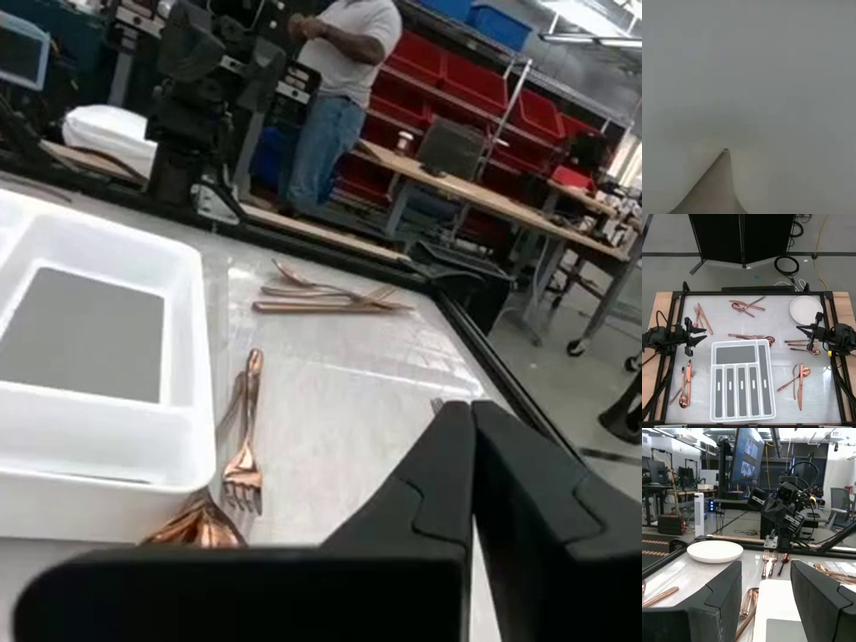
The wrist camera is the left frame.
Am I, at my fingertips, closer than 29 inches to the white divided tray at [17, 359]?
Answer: Yep.
